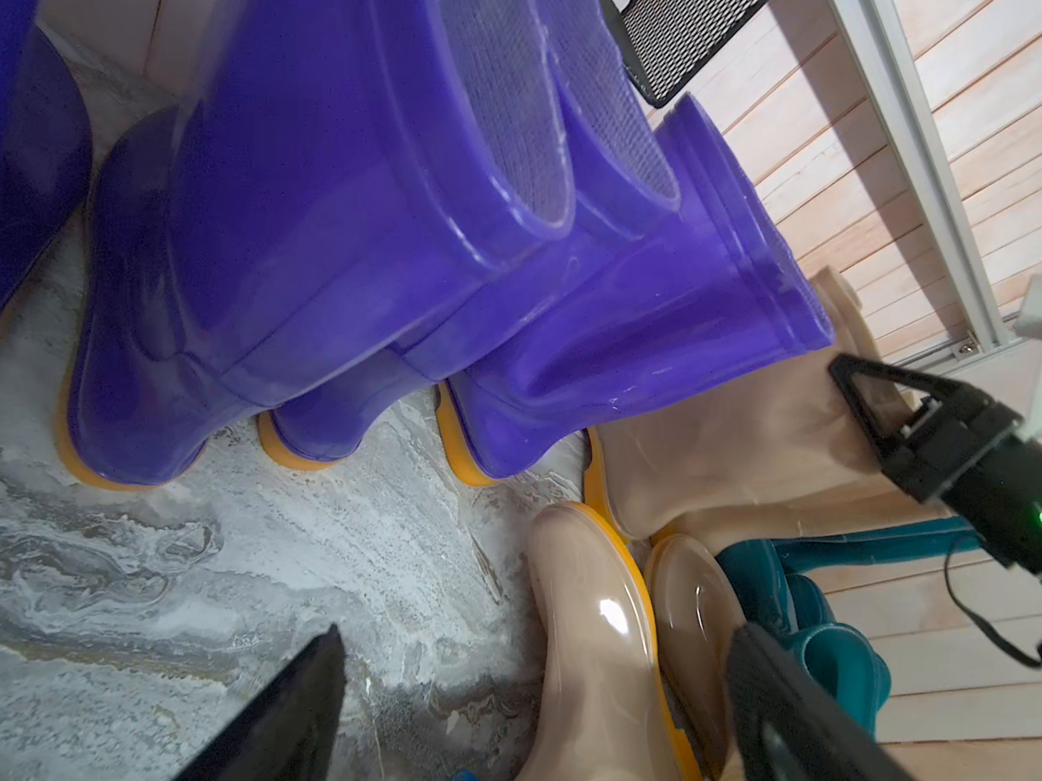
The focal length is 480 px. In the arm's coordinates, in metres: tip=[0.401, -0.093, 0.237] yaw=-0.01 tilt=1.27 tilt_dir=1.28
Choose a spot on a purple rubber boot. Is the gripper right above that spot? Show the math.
Purple rubber boot: at (699, 308)
Going straight down, the gripper lands at: (219, 735)
Error right in the picture ≈ 0.118 m
Error up in the picture ≈ 0.175 m
Picture right, in the arm's axes = (cos(yaw), sin(yaw)) = (cos(-0.01), sin(-0.01)) = (1.000, -0.010)
Picture up, in the arm's axes = (-sin(yaw), cos(yaw)) = (0.010, 1.000)
Move = error right × picture right + error up × picture up = 0.118 × (1.000, -0.010) + 0.175 × (0.010, 1.000) = (0.120, 0.174) m
Goal = tip + move = (0.401, -0.093) + (0.120, 0.174) = (0.521, 0.081) m
Length of the move = √(0.120² + 0.174²) = 0.211 m
Lined up (within 0.02 m)? 0.211 ≥ 0.02, so no
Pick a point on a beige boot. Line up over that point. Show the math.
Beige boot: at (608, 738)
Going straight down, the gripper lands at: (219, 735)
Error right in the picture ≈ 0.188 m
Error up in the picture ≈ 0.005 m
Picture right, in the arm's axes = (cos(yaw), sin(yaw)) = (cos(-0.01), sin(-0.01)) = (1.000, -0.010)
Picture up, in the arm's axes = (-sin(yaw), cos(yaw)) = (0.010, 1.000)
Move = error right × picture right + error up × picture up = 0.188 × (1.000, -0.010) + 0.005 × (0.010, 1.000) = (0.188, 0.003) m
Goal = tip + move = (0.401, -0.093) + (0.188, 0.003) = (0.589, -0.090) m
Length of the move = √(0.188² + 0.003²) = 0.188 m
Already lined up (within 0.02 m)? 0.188 ≥ 0.02, so no
